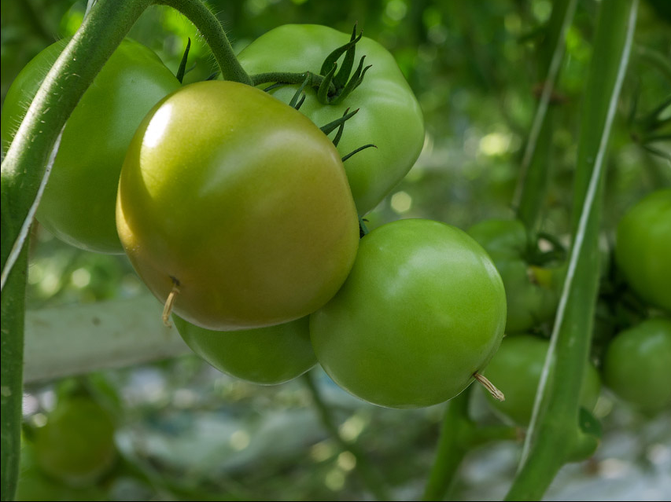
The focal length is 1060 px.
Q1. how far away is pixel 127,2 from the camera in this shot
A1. ~302 mm

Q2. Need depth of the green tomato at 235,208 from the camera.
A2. ~305 mm

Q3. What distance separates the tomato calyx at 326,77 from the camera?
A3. ~356 mm

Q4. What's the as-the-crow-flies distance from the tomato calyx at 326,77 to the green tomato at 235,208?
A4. ~73 mm

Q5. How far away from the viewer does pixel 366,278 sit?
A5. ~348 mm

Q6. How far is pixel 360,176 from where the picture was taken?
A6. ~367 mm

